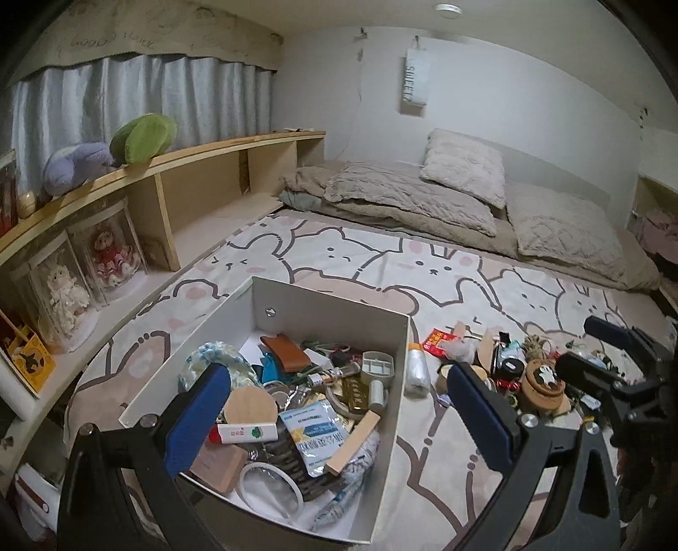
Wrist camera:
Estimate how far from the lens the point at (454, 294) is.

approximately 61.5 cm

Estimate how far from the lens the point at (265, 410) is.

approximately 28.0 cm

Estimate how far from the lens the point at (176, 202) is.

approximately 74.1 cm

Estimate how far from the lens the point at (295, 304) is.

approximately 41.5 cm

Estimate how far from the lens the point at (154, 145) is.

approximately 34.8 cm

